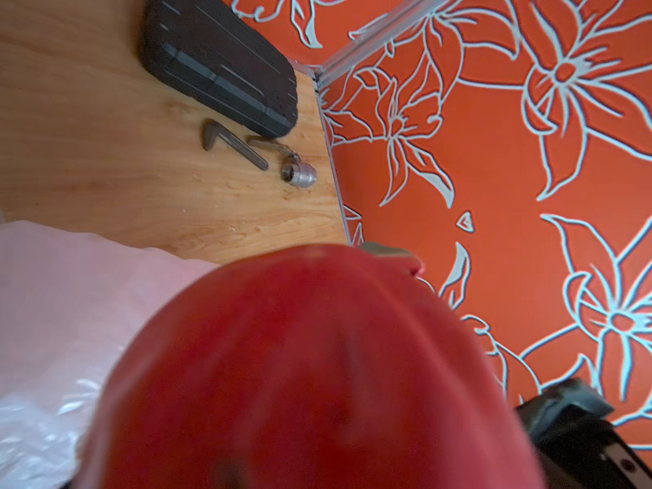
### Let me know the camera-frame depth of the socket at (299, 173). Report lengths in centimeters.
52.0 cm or so.

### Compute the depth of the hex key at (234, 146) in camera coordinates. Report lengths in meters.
The hex key at (234, 146) sits about 0.452 m away.

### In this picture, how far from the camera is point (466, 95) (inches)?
It's roughly 21.9 in from the lens.

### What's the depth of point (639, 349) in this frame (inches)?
18.4 in.

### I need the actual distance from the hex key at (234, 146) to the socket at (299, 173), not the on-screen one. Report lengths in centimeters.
About 12.6 cm, straight-line.

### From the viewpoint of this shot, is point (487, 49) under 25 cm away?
no

